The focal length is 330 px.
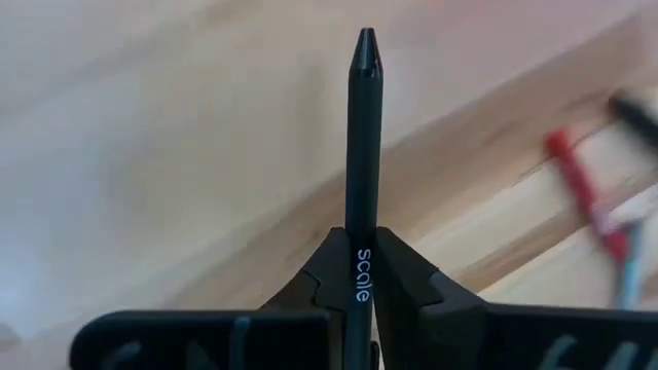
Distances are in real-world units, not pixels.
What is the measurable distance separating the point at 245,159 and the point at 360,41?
0.055 metres

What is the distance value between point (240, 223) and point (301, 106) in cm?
4.8

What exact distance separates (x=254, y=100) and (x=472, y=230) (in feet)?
0.356

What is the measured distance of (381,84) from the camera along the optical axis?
0.313 feet

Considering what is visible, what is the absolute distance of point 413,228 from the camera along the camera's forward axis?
5.57 inches

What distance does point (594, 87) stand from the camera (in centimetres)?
14.7

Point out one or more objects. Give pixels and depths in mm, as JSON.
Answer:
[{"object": "black pen", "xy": [362, 154], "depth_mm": 97}]

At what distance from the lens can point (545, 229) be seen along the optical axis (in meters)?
0.161

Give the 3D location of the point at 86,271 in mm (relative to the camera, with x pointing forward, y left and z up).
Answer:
(113, 84, -29)

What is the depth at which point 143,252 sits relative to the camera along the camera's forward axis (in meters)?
0.116

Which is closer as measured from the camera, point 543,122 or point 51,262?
point 51,262

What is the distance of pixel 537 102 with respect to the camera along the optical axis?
0.465ft

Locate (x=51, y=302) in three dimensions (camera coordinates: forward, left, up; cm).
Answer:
(11.3, 9.6, -3.9)

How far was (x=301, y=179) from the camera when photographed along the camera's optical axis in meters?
0.124

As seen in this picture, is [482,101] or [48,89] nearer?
[48,89]

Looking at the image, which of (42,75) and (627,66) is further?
(627,66)

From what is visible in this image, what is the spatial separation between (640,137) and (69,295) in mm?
254

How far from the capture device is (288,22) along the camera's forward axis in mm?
110
